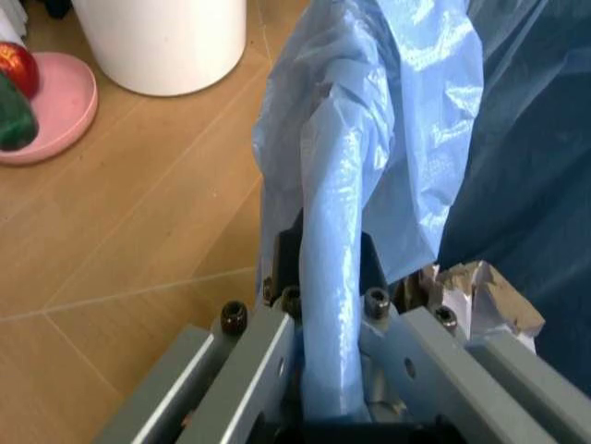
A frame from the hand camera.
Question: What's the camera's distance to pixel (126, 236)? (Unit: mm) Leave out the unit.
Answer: 474

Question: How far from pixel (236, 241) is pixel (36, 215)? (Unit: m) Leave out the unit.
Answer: 0.319

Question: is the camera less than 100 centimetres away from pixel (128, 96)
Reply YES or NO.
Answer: YES

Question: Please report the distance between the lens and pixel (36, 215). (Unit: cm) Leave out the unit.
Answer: 47.1

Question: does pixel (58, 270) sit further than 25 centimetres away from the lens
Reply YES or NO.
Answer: YES

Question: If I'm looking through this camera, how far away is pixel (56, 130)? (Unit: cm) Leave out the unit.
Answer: 53.1

